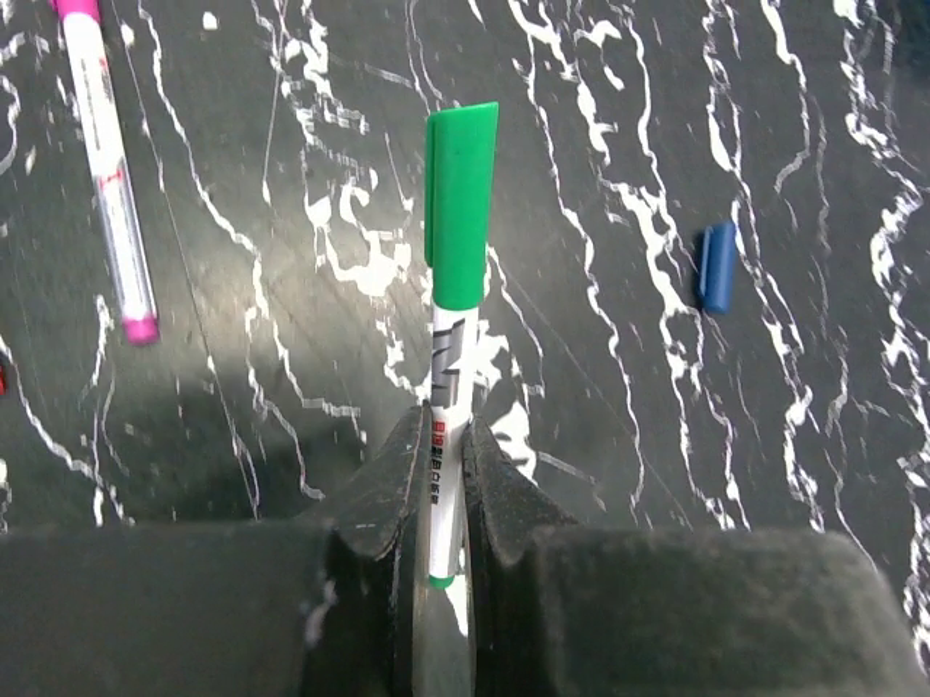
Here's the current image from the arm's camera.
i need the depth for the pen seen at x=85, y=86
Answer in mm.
about 173 millimeters
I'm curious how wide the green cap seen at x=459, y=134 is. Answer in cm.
about 1.3 centimeters
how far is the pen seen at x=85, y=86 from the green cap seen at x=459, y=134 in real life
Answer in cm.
about 14.0 centimeters
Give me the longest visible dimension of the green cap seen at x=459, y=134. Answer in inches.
about 1.6 inches
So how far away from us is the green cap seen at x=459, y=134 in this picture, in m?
about 0.105 meters
